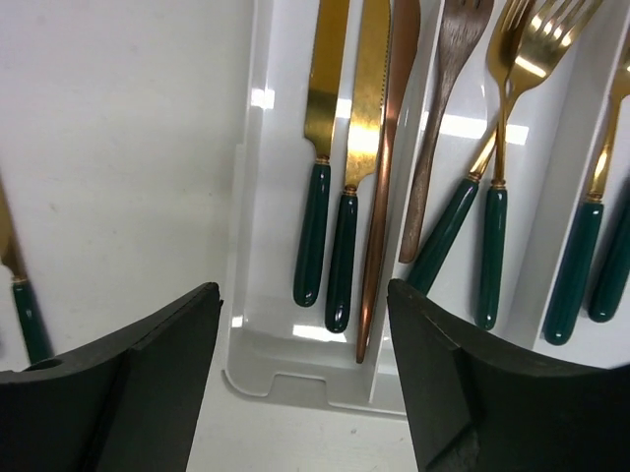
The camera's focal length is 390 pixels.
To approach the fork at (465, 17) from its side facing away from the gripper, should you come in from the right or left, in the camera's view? right
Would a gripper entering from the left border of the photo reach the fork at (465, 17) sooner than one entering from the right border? no
